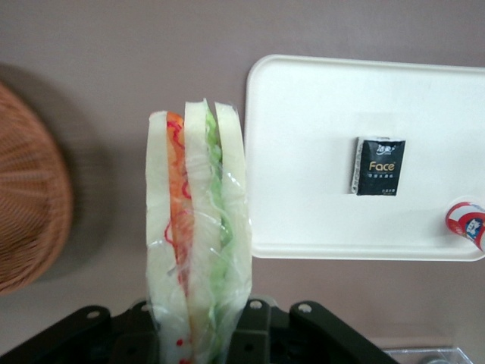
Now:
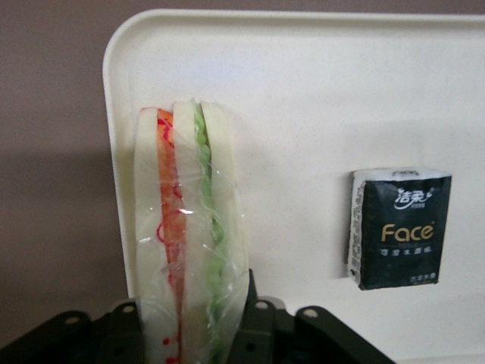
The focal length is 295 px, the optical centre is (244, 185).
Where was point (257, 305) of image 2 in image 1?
on the gripper
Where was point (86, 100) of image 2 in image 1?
[234, 93]
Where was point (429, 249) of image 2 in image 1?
[392, 175]
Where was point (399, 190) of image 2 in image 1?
[379, 145]
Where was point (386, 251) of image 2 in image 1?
[371, 175]
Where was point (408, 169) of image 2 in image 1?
[385, 136]
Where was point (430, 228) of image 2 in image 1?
[393, 165]
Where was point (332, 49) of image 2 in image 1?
[353, 75]
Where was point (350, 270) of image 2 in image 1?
[353, 187]
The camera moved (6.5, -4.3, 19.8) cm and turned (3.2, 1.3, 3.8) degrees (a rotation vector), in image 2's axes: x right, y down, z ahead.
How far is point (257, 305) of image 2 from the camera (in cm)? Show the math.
Same point in image 1: it moves with the camera, so can't triangulate
Depth: about 11.7 cm
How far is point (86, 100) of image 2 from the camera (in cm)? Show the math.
Same point in image 1: (234, 93)
Lens distortion: small
With the camera's turn undone = (234, 93) rotated by (-3.2, -1.3, -3.8) degrees = (222, 112)
Parallax in x = 222 - 86 = 136 px
Pixels from centre = 222 - 244 = -22 px
Depth = (focal length * move right - pixels from centre * move ahead) / parallax = (295 * 6.5 - (-22) * 19.8) / 136 = (1917.5 - (-435.6)) / 136 = 2353.1 / 136 = 17.3 cm
